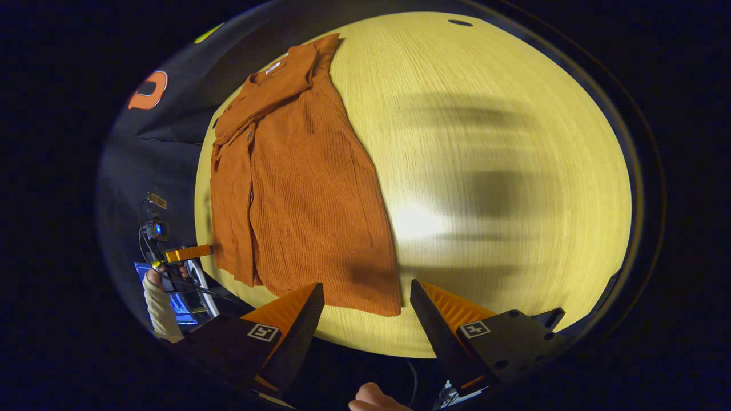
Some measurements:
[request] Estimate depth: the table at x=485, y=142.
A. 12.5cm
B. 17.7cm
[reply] A
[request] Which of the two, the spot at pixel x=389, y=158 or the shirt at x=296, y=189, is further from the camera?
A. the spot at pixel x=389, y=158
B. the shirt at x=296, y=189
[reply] B
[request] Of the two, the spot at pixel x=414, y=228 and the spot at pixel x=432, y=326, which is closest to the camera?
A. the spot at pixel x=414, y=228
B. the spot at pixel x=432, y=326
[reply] B
